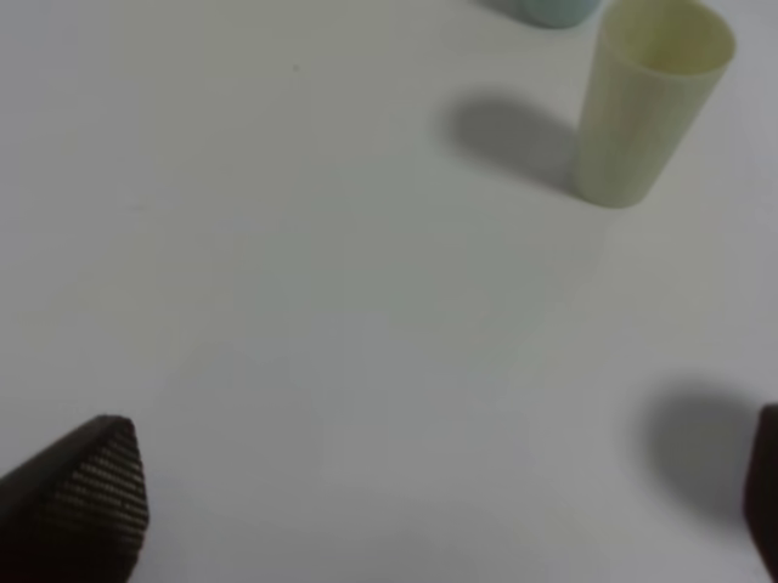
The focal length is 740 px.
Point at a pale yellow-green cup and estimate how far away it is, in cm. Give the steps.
Location: (644, 102)
Opposite edges: (591, 68), (688, 129)
Span in the image = sqrt((688 - 591)^2 + (129 - 68)^2) = 115 px
True span ≈ 5.3 cm
Depth = focal length * true span / span in the image = 740 * 5.3 / 115 = 34.1 cm
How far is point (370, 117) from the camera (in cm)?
44.6
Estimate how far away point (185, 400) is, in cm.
31.7
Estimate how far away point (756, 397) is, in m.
0.33
